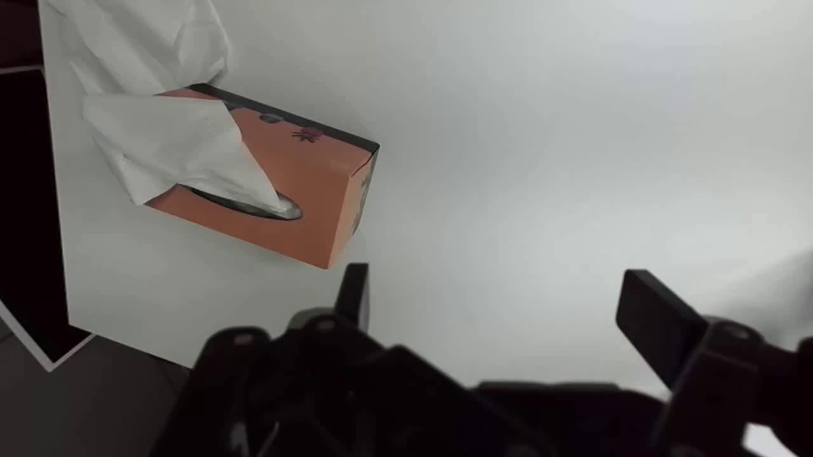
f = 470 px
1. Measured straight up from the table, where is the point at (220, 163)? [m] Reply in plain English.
It's 0.156 metres up.
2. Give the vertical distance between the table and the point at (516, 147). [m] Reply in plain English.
Its height is 0.000 metres.
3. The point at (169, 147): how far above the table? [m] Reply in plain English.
It's 0.166 metres up.
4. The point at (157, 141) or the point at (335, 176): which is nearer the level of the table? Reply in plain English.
It's the point at (335, 176).
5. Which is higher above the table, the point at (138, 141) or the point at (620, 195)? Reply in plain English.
The point at (138, 141) is higher.
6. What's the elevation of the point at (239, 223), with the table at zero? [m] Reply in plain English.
Its height is 0.129 metres.
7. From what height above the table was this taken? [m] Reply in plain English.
It's 0.544 metres up.
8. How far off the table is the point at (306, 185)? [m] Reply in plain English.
Its height is 0.130 metres.
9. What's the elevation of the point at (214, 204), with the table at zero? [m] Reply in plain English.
It's 0.129 metres up.
